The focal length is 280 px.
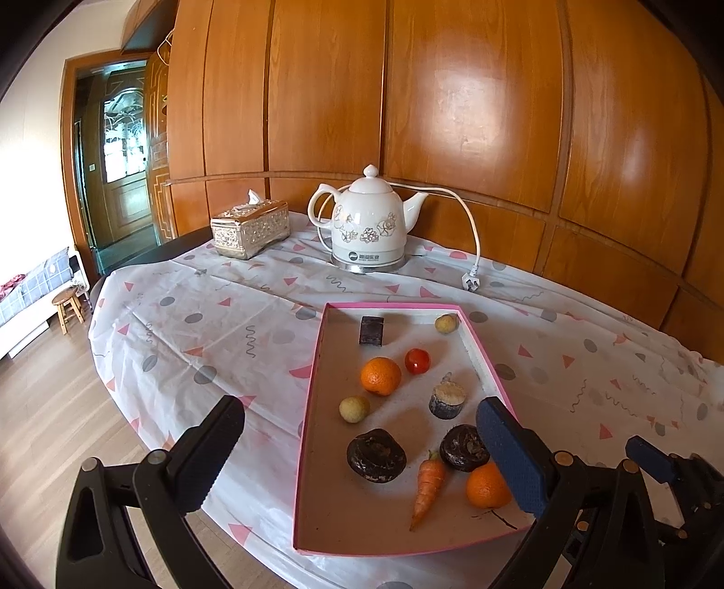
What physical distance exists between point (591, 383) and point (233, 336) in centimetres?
51.9

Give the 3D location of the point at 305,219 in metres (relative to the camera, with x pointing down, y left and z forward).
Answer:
(-0.270, 0.149, 0.733)

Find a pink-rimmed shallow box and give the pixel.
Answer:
(316, 378)

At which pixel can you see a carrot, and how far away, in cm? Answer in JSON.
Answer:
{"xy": [426, 487], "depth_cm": 18.1}

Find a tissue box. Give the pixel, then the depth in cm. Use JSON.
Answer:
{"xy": [250, 229], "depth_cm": 55.9}

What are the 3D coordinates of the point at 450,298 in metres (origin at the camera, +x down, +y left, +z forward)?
(-0.029, -0.149, 0.435)

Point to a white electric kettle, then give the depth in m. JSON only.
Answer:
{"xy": [369, 225], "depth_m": 0.474}

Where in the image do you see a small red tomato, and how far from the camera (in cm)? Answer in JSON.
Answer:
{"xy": [418, 361], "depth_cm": 29.2}

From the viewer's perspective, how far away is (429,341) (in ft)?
1.159

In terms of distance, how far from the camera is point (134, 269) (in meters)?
0.481

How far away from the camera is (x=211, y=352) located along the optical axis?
322mm

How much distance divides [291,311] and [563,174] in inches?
22.26

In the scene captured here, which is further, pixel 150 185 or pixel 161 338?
pixel 150 185

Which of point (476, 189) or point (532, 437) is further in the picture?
point (476, 189)

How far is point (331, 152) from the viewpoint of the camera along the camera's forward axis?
2.001ft

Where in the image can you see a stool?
(70, 299)

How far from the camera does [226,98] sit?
25.53 inches

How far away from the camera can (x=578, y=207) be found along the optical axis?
390 mm

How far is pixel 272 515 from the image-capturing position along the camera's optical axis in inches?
6.81

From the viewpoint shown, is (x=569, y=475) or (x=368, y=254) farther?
(x=368, y=254)

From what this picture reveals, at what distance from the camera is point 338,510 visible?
0.176 metres

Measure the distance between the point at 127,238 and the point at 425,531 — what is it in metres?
4.314
